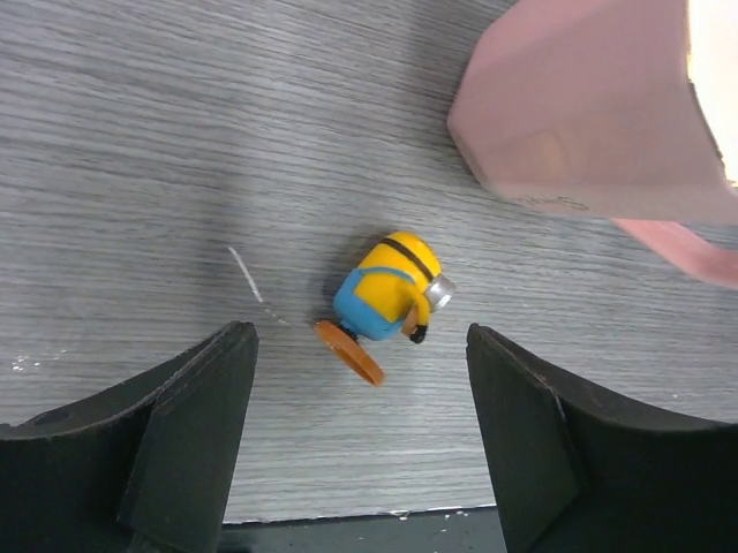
[request] Along the viewing direction, how far away is the yellow-and-blue figurine located at (388, 300)?
A) 9 cm B) 16 cm
[reply] B) 16 cm
[request] What distance separates the point at (503, 191) from the camera?
A) 17 cm B) 8 cm
[reply] A) 17 cm
[request] what depth is the point at (107, 369) at
A) 16 cm B) 29 cm C) 56 cm D) 105 cm
[reply] A) 16 cm
[request] Please tell me the depth of the point at (286, 467) as seen from the camera.
A) 11 cm B) 18 cm
[reply] B) 18 cm
[request] depth from camera for the point at (299, 407)
A) 18 cm B) 9 cm
[reply] A) 18 cm
[request] How far does the point at (562, 289) lie from the point of view of this shot?
A) 21 cm B) 10 cm
[reply] A) 21 cm
